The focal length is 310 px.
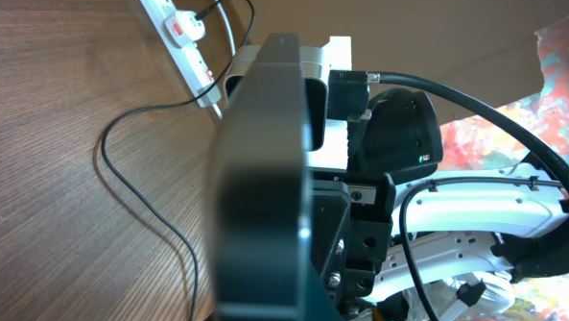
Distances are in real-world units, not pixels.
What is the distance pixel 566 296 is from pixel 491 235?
2658mm

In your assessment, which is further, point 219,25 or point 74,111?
point 219,25

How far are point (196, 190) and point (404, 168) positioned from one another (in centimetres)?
31.1

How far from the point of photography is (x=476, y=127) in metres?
1.81

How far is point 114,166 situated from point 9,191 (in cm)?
10.2

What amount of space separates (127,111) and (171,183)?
0.10 m

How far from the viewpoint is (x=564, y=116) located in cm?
202.5

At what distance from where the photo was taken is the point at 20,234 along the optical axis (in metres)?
0.23

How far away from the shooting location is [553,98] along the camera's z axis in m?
1.99

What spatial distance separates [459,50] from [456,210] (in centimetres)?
63.6

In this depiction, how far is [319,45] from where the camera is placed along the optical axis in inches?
32.24

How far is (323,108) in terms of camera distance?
0.405ft

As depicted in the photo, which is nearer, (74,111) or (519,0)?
(74,111)

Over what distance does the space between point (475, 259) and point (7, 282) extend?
0.45 metres

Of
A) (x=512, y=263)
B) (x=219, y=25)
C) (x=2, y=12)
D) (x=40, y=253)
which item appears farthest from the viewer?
(x=219, y=25)

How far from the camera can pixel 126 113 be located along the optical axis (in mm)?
369

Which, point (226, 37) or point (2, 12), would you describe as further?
point (226, 37)

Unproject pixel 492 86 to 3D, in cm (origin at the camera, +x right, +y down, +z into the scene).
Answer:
(53.3, -18.8, 80.0)

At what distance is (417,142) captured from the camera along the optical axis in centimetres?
20.7

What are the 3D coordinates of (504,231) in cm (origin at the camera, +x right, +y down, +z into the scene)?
(21.6, 6.9, 30.8)

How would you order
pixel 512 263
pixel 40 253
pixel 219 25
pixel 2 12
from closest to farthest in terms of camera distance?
pixel 40 253, pixel 2 12, pixel 512 263, pixel 219 25

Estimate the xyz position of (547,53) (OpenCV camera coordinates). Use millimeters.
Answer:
(1591, -649, 1894)

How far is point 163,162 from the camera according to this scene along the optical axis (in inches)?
15.74
